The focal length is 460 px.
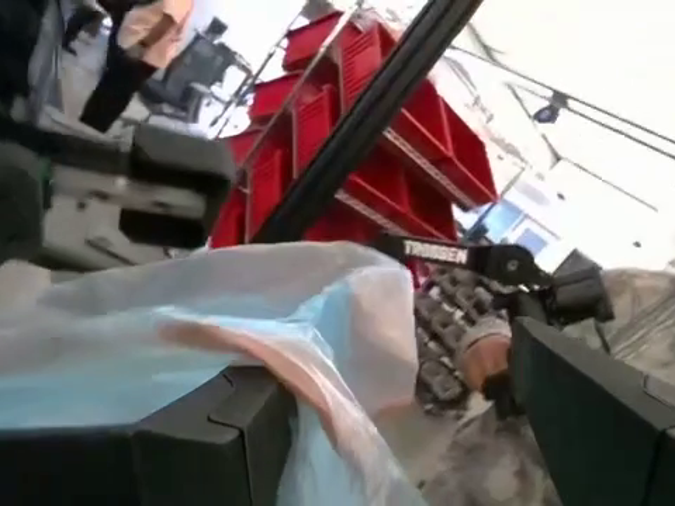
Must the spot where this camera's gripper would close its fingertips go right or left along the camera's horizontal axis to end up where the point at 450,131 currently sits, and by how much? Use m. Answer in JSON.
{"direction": "right", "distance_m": 0.572}

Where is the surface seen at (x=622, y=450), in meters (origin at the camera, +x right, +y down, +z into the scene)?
(0.041, 0.029, 0.061)

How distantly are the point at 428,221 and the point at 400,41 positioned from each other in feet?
6.464

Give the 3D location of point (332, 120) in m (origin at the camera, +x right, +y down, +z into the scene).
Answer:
(-0.015, -0.519, 1.792)

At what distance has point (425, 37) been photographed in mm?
419

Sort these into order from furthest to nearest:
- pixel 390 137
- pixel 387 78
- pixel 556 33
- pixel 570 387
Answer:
pixel 556 33 → pixel 390 137 → pixel 387 78 → pixel 570 387

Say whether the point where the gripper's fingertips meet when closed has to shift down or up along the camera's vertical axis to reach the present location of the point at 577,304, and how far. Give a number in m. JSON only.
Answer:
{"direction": "down", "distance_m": 0.043}

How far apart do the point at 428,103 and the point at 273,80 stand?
0.744 m

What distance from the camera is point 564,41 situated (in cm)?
358.6

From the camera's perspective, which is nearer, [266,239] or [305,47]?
[266,239]

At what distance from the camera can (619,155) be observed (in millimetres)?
3564

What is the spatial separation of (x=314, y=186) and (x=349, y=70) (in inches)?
59.70

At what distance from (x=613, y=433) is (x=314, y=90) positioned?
2054 millimetres

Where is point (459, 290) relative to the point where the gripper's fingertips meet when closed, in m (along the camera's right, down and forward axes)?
(0.147, 0.031, 0.505)

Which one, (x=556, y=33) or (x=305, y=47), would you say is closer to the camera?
(x=305, y=47)

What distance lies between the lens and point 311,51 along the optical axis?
208.7cm

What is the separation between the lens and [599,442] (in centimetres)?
6.6

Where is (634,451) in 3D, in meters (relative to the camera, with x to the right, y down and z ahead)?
(0.041, 0.028, 0.059)

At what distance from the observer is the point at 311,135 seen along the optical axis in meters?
1.844

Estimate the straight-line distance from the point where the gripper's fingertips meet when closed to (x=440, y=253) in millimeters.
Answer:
525

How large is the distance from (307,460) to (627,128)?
4246 mm

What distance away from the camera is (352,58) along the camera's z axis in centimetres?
184.3

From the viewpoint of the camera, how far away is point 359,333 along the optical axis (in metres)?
0.101

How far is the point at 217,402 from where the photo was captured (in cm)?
6.4

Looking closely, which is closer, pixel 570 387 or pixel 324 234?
pixel 570 387

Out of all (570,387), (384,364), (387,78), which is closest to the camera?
(570,387)

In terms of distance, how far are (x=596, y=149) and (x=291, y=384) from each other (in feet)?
14.209
